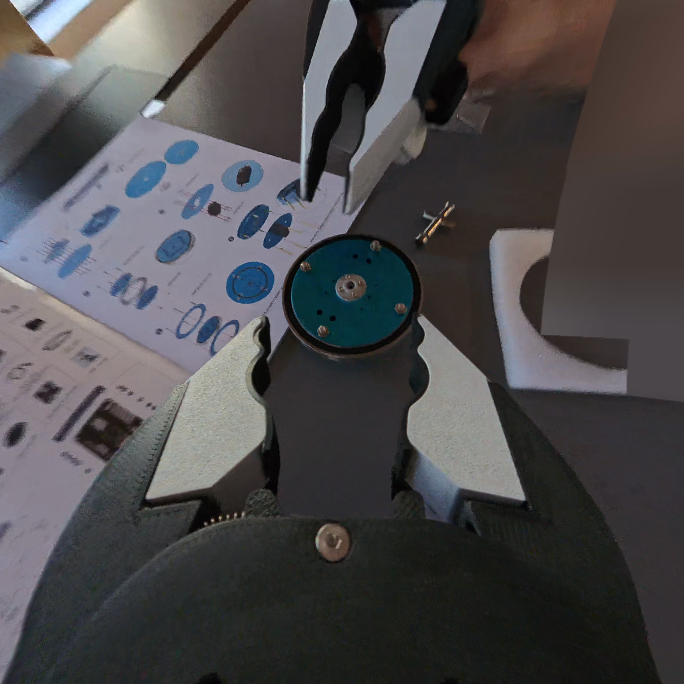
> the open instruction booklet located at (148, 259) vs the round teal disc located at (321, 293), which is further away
The open instruction booklet, it's more distant.
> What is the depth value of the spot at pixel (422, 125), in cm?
That's 18.3 cm.
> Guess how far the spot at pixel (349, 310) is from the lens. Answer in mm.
The depth is 185 mm.
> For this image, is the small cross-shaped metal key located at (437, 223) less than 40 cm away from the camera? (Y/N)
Y
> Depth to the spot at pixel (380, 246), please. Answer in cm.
The camera is 19.7 cm from the spot at pixel (380, 246).
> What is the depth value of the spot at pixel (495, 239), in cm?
The spot at pixel (495, 239) sits about 21.1 cm away.
